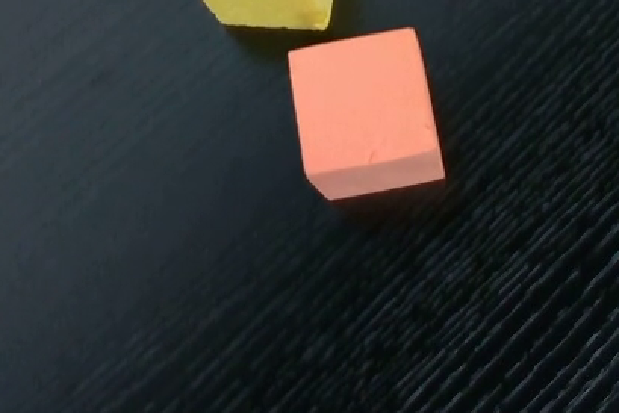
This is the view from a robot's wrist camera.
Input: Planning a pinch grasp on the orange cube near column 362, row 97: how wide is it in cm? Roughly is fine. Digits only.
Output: 3
